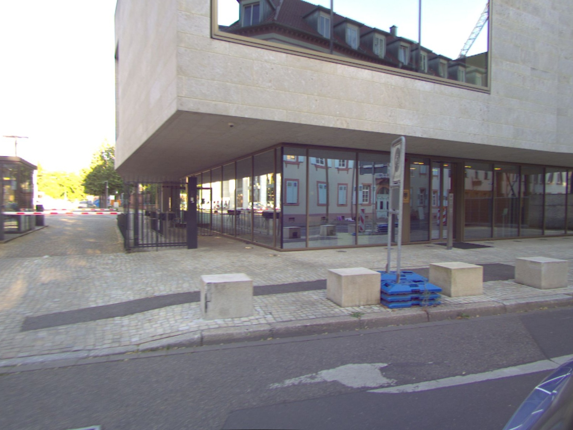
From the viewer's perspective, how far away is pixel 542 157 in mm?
14191

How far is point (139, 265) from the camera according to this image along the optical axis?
7.75 meters

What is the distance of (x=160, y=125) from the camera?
25.3 ft

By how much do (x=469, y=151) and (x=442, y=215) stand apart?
227 centimetres

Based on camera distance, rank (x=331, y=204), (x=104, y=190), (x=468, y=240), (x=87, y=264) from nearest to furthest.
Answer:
(x=87, y=264) → (x=468, y=240) → (x=331, y=204) → (x=104, y=190)

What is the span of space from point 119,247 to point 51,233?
23.0 feet

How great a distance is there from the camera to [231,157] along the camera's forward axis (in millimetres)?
13505

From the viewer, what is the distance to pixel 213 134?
8.88m

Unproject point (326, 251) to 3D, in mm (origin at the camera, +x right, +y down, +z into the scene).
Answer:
(1102, 963, 9950)

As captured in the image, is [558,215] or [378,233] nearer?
[378,233]

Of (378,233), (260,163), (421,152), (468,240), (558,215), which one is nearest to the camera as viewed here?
(421,152)

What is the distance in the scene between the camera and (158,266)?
25.5 ft

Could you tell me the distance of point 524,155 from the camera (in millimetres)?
13355

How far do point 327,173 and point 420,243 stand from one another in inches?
690

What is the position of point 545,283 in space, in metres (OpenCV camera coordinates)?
(4.57, 1.16, 6.65)

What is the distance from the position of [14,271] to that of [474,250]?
1172 centimetres

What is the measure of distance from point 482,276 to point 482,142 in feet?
15.4

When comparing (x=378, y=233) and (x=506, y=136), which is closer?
(x=506, y=136)

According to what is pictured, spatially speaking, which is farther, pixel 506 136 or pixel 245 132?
pixel 506 136

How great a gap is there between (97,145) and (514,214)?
1898 inches

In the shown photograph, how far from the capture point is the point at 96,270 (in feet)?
24.1

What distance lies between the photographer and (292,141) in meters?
9.93

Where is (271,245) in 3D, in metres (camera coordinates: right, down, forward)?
(-0.46, 0.87, 10.49)
